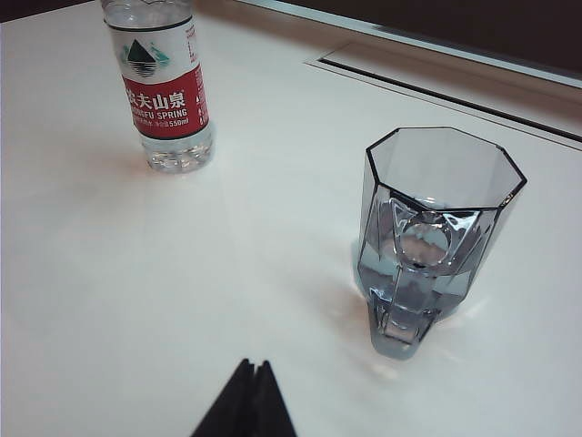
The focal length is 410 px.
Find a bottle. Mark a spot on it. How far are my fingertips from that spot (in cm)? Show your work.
Where the fingertips would meet: at (257, 378), depth ≈ 9.6 cm
Bottle: at (152, 32), depth ≈ 30.3 cm
Forward = object depth − fingertip depth = 30.3 − 9.6 = 20.7 cm
Right of the fingertips ≈ -9.6 cm
Down from the fingertips ≈ -17.2 cm
Straight-line distance = √(forward² + right² + down²) = √(20.7² + (-9.6)² + (-17.2)²) = 28.6 cm
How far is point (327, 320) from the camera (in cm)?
26.8
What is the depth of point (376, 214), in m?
0.222
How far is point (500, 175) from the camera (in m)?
0.229
